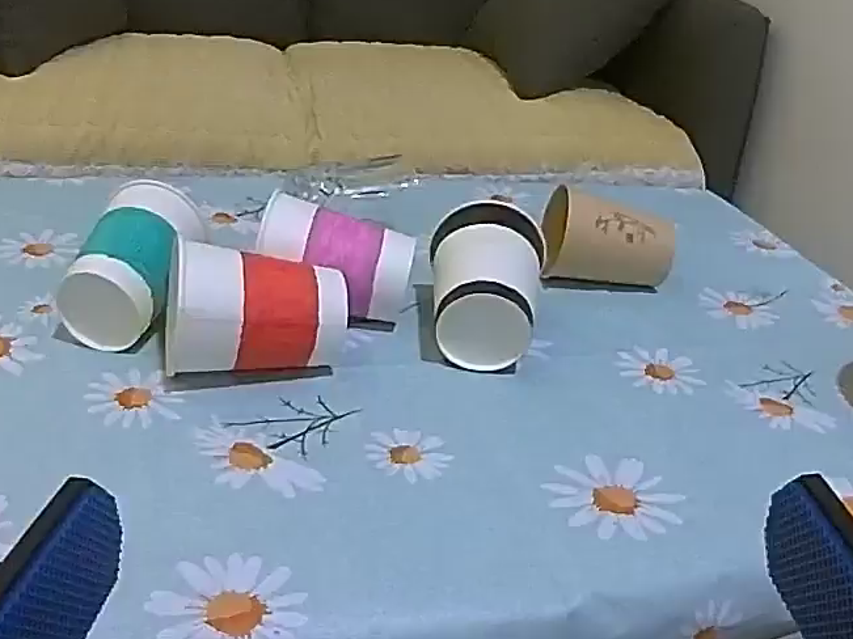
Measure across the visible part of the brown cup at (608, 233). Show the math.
Actual span ≈ 5.7 cm
Opposite edges: (602, 284), (613, 203)
Apparent span = √((613 - 602)² + (284 - 203)²) = 82 px
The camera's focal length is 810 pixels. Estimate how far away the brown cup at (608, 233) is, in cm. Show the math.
Depth = focal length × actual span / apparent span = 810 × 5.7 / 82 = 56.3 cm
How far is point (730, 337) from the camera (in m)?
0.535
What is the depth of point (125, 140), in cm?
94.6
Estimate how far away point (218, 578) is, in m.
0.290
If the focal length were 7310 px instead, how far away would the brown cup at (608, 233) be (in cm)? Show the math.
Depth = focal length × actual span / apparent span = 7310 × 5.7 / 82 = 508.1 cm
